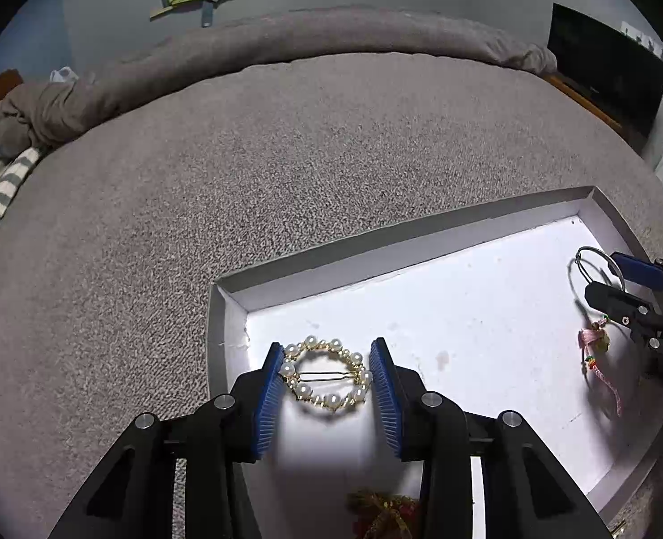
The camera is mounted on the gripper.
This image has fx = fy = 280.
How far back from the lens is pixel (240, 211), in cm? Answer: 19.3 centimeters
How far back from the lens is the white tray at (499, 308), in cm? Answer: 13.7 centimeters
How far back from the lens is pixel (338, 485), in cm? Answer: 9.5 centimeters
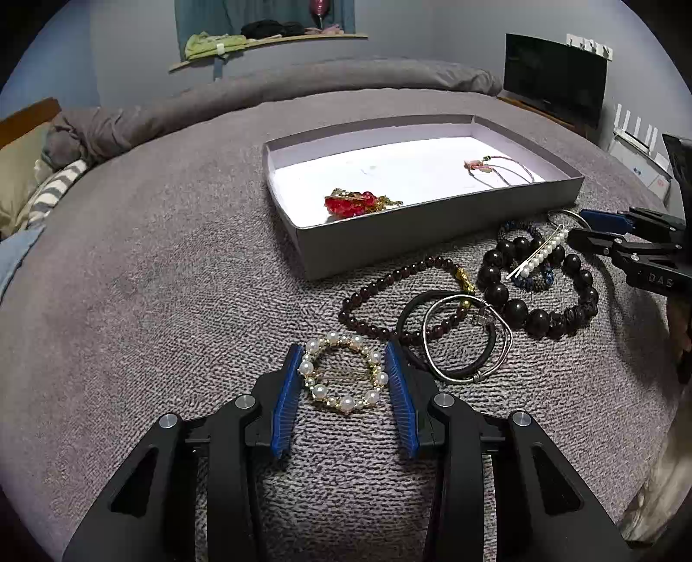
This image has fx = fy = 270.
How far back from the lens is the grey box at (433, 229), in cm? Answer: 15.2 centimeters
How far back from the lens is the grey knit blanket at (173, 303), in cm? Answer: 14.8 centimeters
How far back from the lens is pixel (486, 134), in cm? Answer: 28.9 centimeters
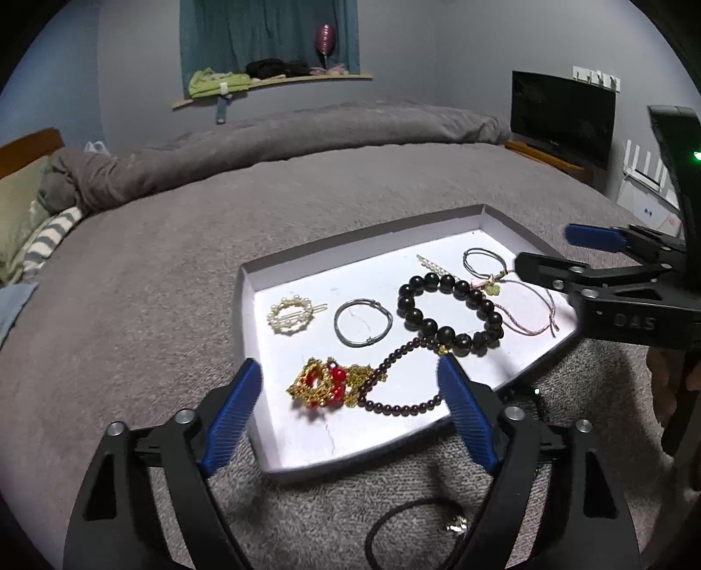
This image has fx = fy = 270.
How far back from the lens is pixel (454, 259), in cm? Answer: 27.2 centimeters
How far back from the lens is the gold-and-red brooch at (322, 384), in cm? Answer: 16.3 centimeters
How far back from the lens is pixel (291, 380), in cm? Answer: 18.0 centimeters
